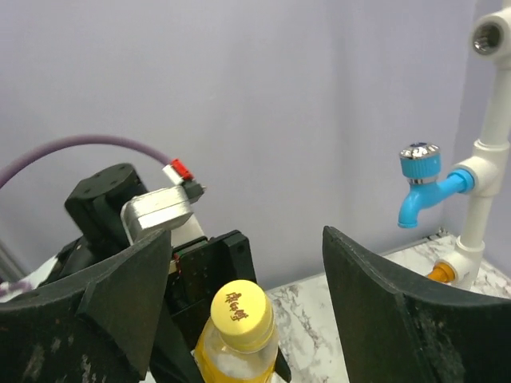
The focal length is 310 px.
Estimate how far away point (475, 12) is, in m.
0.620
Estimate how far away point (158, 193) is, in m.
0.223
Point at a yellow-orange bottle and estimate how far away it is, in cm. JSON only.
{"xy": [236, 349], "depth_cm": 16.9}
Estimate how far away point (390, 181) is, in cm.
77.8
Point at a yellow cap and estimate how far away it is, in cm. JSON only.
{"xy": [242, 311], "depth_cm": 16.3}
